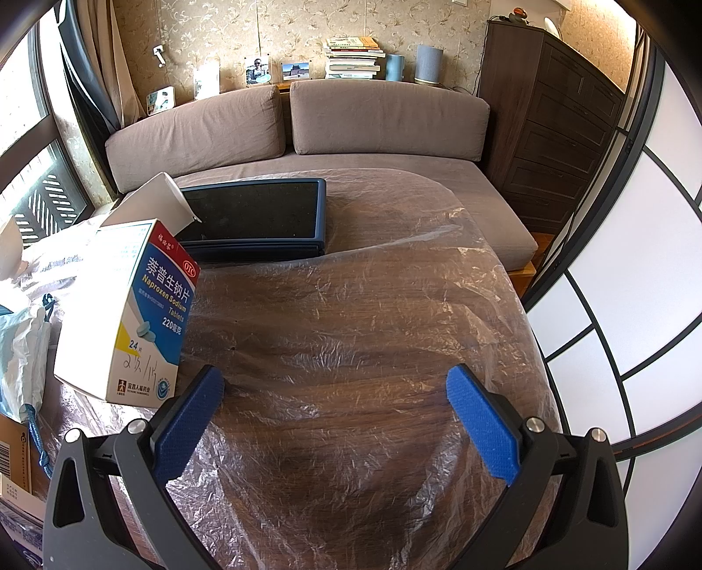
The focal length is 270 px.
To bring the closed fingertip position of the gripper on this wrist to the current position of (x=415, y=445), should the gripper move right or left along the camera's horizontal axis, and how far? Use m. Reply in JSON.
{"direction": "right", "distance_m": 0.031}

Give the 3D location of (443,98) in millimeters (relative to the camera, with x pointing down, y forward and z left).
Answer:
(-863, 887, -464)

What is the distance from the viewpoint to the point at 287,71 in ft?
3.087

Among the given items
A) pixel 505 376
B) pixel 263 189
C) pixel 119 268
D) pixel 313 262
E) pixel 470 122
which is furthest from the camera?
pixel 470 122

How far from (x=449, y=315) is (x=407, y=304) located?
0.023 meters

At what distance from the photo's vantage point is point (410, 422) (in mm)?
101

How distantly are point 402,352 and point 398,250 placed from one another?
0.063 m

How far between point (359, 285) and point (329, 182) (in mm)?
99

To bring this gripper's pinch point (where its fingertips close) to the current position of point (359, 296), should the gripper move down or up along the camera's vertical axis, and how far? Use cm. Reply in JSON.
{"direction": "up", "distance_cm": 3.6}

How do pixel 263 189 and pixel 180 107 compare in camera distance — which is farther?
pixel 180 107

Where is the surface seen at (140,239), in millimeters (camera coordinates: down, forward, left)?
(-24, 91, 83)

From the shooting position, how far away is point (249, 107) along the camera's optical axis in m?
0.877

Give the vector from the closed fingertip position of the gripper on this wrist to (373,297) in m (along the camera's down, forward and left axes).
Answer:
(-0.036, 0.006, -0.017)

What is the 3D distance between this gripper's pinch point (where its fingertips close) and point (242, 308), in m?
0.058

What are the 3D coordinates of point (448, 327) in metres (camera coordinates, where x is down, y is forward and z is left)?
(0.016, 0.126, -0.055)

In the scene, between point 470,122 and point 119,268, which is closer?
point 119,268

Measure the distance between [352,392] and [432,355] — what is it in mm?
41

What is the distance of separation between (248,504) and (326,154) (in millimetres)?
1236

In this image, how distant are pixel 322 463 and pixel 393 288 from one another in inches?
3.58

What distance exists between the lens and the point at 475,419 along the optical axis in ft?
0.263

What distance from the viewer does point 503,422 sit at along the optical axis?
0.065m

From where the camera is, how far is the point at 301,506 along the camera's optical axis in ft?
0.266

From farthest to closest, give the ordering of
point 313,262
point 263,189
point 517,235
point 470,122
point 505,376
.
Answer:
point 470,122 → point 517,235 → point 263,189 → point 313,262 → point 505,376

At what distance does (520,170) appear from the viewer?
0.990m

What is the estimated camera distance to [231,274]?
0.467ft

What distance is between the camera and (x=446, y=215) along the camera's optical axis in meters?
0.177

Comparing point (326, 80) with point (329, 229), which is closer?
point (329, 229)
